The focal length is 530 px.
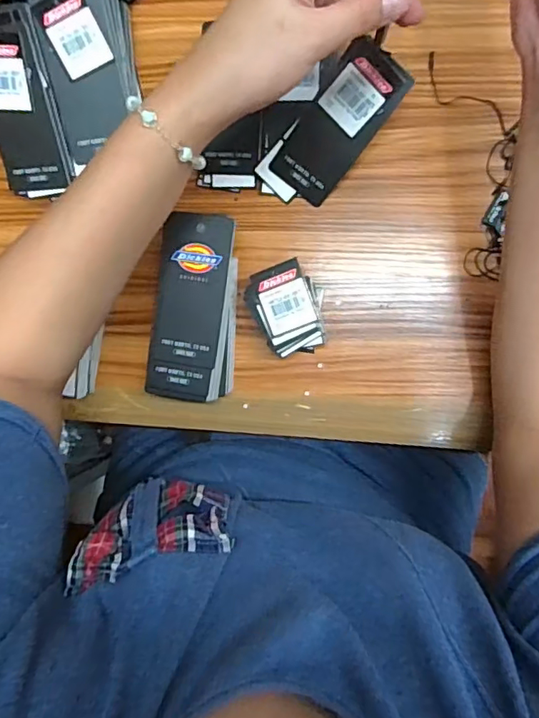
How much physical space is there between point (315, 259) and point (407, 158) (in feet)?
0.336

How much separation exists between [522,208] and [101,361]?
340 mm

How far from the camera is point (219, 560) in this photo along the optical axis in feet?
0.864

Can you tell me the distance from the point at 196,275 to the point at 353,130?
15.2 centimetres

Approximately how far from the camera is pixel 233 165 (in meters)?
0.411

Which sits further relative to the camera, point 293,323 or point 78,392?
point 78,392

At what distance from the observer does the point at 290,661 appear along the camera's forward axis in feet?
0.748

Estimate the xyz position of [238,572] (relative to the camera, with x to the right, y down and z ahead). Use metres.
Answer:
(-0.016, 0.110, 0.269)

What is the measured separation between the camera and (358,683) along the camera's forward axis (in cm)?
21.9

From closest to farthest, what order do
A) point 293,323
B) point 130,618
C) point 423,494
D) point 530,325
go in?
1. point 130,618
2. point 530,325
3. point 293,323
4. point 423,494

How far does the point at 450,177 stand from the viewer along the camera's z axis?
0.388m

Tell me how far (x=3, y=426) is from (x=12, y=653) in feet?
0.395

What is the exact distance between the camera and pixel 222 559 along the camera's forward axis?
0.870ft

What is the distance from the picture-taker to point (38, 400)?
1.060 ft

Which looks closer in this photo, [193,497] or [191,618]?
[191,618]

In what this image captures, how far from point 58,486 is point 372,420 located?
234 mm

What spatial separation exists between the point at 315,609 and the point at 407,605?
0.156 ft

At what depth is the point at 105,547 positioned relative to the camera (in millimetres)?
266

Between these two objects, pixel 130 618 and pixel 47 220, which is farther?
pixel 47 220

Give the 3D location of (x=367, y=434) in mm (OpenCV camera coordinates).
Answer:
(79, 60, 420)

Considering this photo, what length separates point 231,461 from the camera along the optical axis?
1.426 ft

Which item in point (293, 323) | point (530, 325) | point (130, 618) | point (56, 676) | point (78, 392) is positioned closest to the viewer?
point (56, 676)

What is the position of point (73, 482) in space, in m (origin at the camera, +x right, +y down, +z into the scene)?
(-0.272, 0.172, 0.739)
